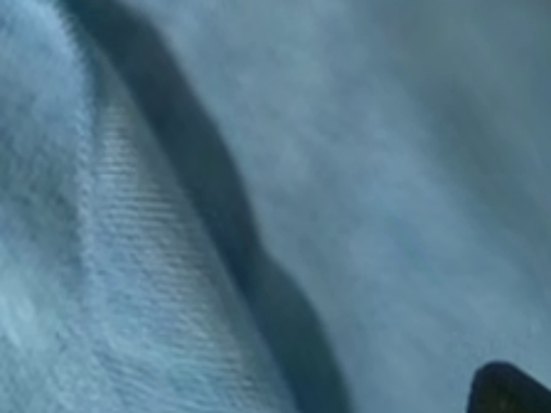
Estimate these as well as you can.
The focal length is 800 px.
Operator: For the log: distance between the surface at <143, 205> and the surface at <111, 138> in centimeters?
Robot: 1.8 centimetres.
Operator: Find the distance between the surface at <525, 355> and the camera.
[A] 39.7 centimetres
[B] 18.2 centimetres
Robot: [B] 18.2 centimetres
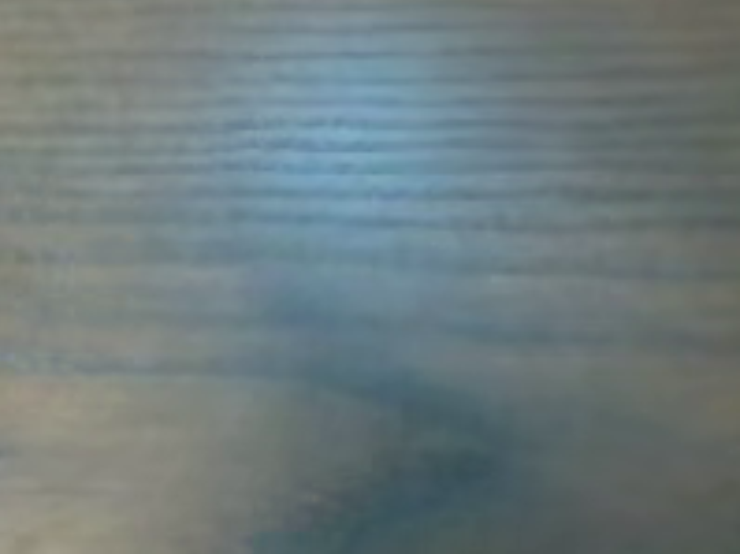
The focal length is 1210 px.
Operator: For the log: distance between the surface at <686, 455> and the surface at <585, 117>?
[A] 3.2 centimetres
[B] 6.4 centimetres
[C] 4.5 centimetres
[D] 2.2 centimetres
Robot: [B] 6.4 centimetres
Operator: Find the distance between the surface at <585, 117> and the camera.
[A] 22.3 centimetres
[B] 13.9 centimetres
Robot: [A] 22.3 centimetres
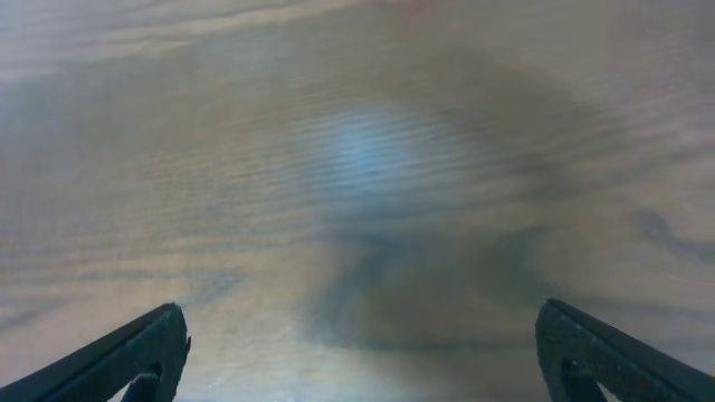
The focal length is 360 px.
Operator: For the log: distance between the surface at <326, 133> and the surface at <371, 210>?
[A] 9.0 centimetres
[B] 5.8 centimetres
Robot: [B] 5.8 centimetres
Operator: Find the distance between the surface at <371, 210> and the camera.
[A] 20.0 centimetres
[B] 13.7 centimetres
Robot: [A] 20.0 centimetres
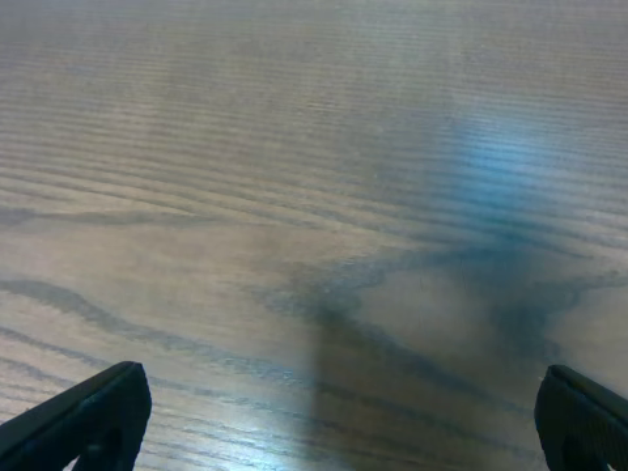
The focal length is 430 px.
Operator: For the log: distance between the surface at <92, 411> and the surface at <346, 312>?
[A] 30.0 centimetres
[B] 2.9 centimetres
[C] 6.3 centimetres
[D] 13.8 centimetres
Robot: [D] 13.8 centimetres
Operator: Find the distance between the surface at <92, 411> and the camera.
[A] 7.8 centimetres
[B] 14.0 centimetres
Robot: [A] 7.8 centimetres
